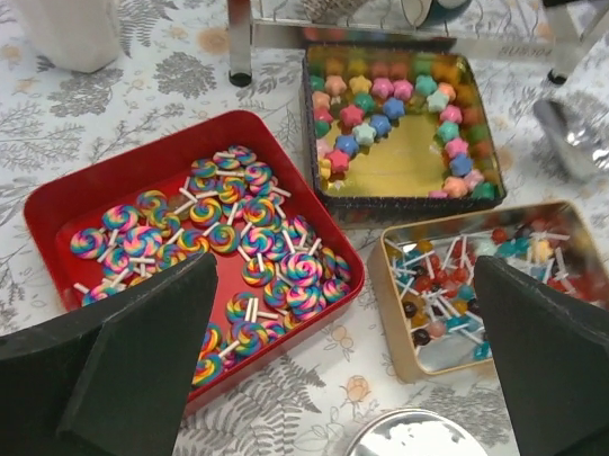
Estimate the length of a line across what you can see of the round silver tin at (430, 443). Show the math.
Physical size ~ 6.9 cm
Edges: (350, 443), (478, 443)
Size in the image = 478 - 350 = 128 px
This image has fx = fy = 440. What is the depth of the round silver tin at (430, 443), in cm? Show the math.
Depth = focal length * physical size / size in the image = 440 * 6.9 / 128 = 23.7 cm
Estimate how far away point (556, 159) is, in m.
0.484
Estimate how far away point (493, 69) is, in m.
0.531
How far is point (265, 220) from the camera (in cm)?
37.0
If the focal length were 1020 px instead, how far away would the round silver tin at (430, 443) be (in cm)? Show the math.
Depth = focal length * physical size / size in the image = 1020 * 6.9 / 128 = 55.0 cm
